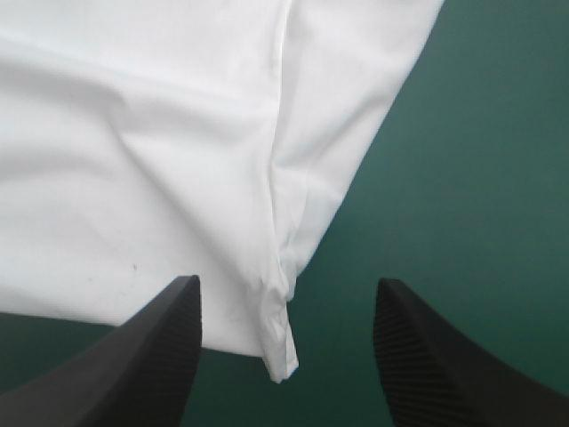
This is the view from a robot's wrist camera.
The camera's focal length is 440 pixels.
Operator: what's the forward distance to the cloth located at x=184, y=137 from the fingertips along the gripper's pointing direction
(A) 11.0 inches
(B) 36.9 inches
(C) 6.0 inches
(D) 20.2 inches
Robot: (C)
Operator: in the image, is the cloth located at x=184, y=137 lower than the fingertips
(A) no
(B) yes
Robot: (A)
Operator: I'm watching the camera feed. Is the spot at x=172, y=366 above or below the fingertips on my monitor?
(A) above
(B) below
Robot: (B)
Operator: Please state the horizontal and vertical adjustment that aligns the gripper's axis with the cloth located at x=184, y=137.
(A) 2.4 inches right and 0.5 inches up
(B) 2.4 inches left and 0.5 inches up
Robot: (B)
